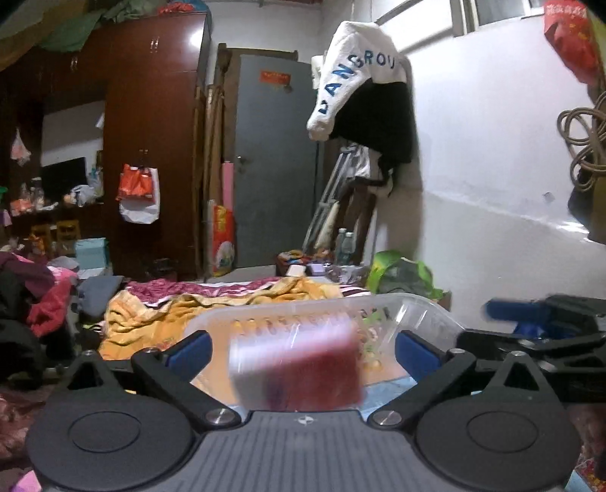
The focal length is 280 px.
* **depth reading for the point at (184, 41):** 1.5 m
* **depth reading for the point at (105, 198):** 1.8 m
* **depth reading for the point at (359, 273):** 1.3 m
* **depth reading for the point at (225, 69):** 2.1 m
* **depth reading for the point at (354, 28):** 0.8 m
